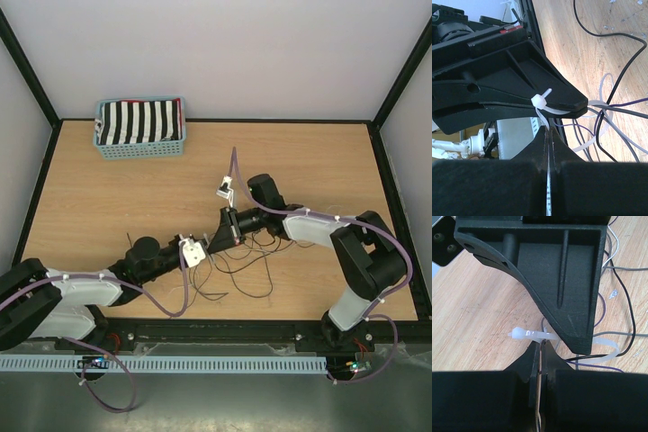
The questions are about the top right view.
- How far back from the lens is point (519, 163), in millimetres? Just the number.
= 35
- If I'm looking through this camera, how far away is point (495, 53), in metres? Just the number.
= 0.151
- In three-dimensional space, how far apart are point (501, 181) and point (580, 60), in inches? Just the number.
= 10.8
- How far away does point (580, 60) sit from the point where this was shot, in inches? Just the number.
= 11.1
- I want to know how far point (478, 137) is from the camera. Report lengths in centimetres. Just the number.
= 106.6
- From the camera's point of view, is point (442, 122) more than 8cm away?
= Yes.
